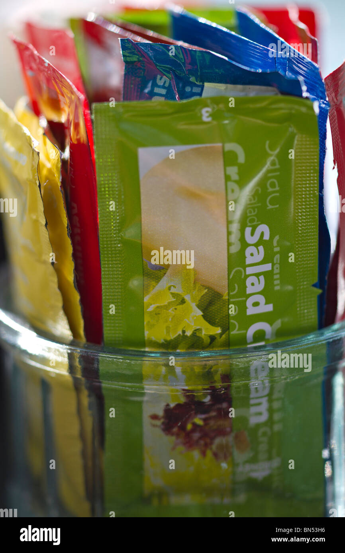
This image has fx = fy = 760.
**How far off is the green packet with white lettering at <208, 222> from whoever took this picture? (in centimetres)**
16.1

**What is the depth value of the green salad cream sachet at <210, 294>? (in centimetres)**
16.6

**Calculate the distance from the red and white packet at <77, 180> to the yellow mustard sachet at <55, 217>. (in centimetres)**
1.1

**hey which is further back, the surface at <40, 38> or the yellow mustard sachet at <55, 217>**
surface at <40, 38>

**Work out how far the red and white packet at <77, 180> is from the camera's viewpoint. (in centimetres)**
16.8

